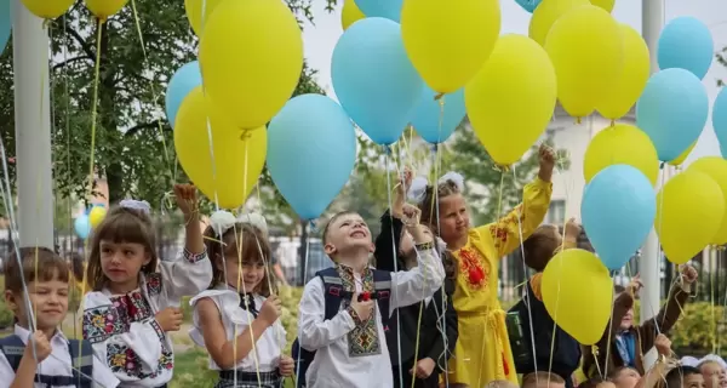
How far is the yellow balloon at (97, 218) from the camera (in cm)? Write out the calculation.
Edge pixels: (95, 205), (95, 228)
Physical size: about 13.0 cm
Size in pixels = 228 - 205 = 23 px
Focal length: about 1100 px
Distance = focal length * physical size / size in pixels = 1100 * 13.0 / 23 = 621.7 cm
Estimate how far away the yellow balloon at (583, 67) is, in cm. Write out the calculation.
Edge pixels: (583, 4), (583, 117)
Physical size: about 39.4 cm
Size in pixels = 117 - 4 = 113 px
Distance = focal length * physical size / size in pixels = 1100 * 39.4 / 113 = 383.5 cm
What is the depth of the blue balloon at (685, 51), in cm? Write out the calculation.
Edge pixels: (699, 20), (699, 79)
Physical size: about 26.8 cm
Size in pixels = 79 - 20 = 59 px
Distance = focal length * physical size / size in pixels = 1100 * 26.8 / 59 = 499.7 cm
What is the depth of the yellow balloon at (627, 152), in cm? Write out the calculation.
Edge pixels: (583, 158), (658, 158)
Physical size: about 29.6 cm
Size in pixels = 658 - 583 = 75 px
Distance = focal length * physical size / size in pixels = 1100 * 29.6 / 75 = 434.1 cm
